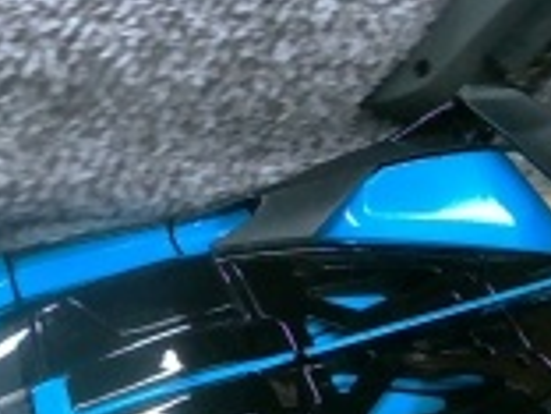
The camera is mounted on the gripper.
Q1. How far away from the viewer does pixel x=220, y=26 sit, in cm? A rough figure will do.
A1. 12 centimeters

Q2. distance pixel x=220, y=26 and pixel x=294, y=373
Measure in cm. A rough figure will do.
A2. 6 centimeters

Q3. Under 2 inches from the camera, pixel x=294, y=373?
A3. no

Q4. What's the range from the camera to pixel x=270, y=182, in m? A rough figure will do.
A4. 0.13 meters

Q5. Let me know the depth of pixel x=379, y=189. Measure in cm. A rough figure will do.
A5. 12 centimeters

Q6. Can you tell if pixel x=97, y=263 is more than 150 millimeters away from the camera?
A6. no

